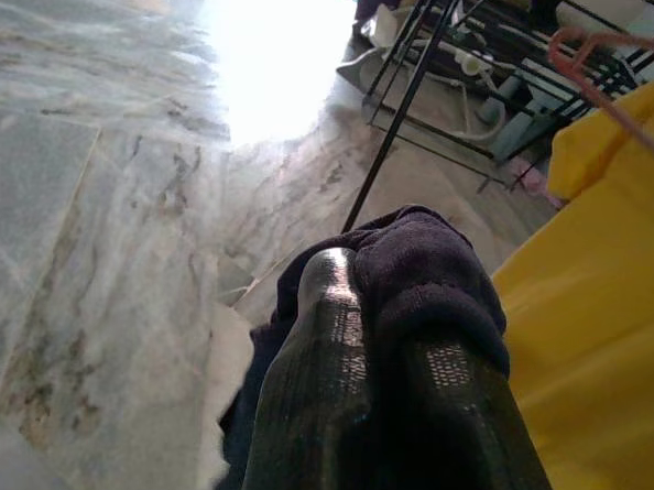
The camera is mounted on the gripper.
Question: Please identify which of pixel 271,167 and pixel 76,447 is nearest the camera. Answer in a sentence.
Answer: Of pixel 271,167 and pixel 76,447, the camera is closer to pixel 76,447.

Question: how far away is pixel 389,44 from pixel 42,217
(Unit: cm) Answer in a sentence.
Answer: Pixel 42,217 and pixel 389,44 are 114.7 cm apart.

Question: quick q: pixel 42,217 under 50 cm from the cam? Yes or no?
Answer: No.

Question: pixel 378,23 further from lens than pixel 421,272
Yes or no?
Answer: Yes.

Question: Please compute the straight-line distance between pixel 22,185 and pixel 421,272. (Unit: cm) Tell me briefly.
Answer: Straight-line distance, pixel 22,185 to pixel 421,272: 102.8 cm.

Question: Depth of pixel 22,185 from the viewer? (Unit: cm) Answer in a sentence.
Answer: Relative to the camera, pixel 22,185 sits at a depth of 88.8 cm.

Question: How much distance separates the camera from pixel 389,44? (Unit: cm) Answer in a sentence.
Answer: Measured from the camera, pixel 389,44 is 147.6 cm away.

